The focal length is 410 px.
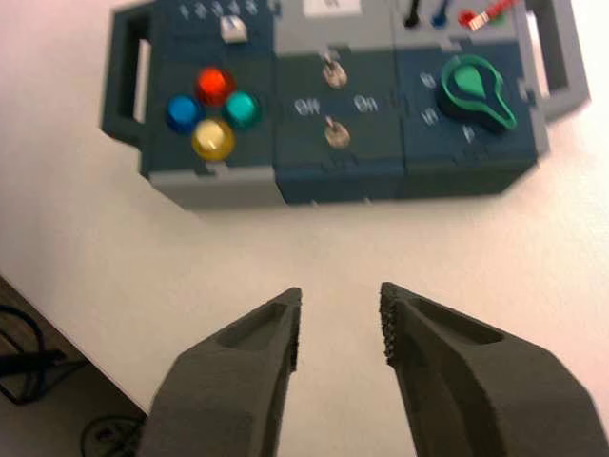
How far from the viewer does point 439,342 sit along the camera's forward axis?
0.300 feet

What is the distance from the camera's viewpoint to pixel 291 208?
0.392 m

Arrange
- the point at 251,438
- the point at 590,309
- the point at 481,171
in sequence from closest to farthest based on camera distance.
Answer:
the point at 251,438
the point at 481,171
the point at 590,309

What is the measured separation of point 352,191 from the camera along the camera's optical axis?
1.119ft

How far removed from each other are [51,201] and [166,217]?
12.5cm

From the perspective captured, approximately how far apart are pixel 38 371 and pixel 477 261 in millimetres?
648

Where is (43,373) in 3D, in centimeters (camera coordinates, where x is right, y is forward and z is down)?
(-39.6, 62.5, 22.1)

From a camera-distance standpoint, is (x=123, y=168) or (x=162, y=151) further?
(x=123, y=168)

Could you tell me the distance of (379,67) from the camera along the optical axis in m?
0.321

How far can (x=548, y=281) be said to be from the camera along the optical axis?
0.351 metres

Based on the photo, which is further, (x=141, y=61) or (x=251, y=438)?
(x=141, y=61)

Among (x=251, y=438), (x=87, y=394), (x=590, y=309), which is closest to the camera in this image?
(x=251, y=438)

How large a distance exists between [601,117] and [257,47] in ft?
1.094

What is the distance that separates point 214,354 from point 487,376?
0.054 metres

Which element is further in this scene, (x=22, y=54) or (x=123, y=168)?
(x=22, y=54)

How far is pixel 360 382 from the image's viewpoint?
0.350m

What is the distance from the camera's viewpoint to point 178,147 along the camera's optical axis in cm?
32.3

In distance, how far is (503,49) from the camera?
0.312 metres

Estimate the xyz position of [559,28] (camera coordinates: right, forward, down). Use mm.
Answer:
(204, 312, -160)

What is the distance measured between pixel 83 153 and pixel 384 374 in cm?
37.3

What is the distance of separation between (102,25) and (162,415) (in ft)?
1.695

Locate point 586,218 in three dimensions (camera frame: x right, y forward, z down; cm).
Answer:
(25.9, 36.0, -0.9)

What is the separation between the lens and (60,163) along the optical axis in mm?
429
